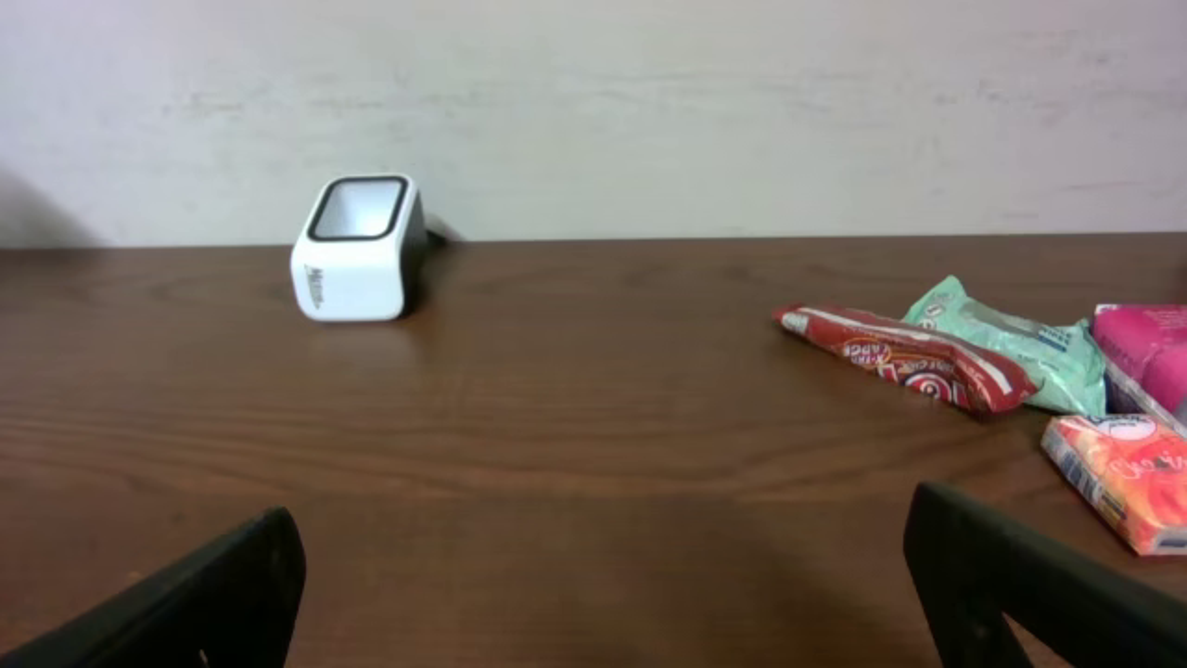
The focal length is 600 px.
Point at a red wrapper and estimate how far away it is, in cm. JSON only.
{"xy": [920, 359], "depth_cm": 37.3}
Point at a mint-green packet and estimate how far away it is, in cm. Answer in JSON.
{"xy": [1058, 353], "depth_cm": 35.4}
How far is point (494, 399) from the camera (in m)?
0.40
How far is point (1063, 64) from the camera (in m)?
0.51
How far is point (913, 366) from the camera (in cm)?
37.9
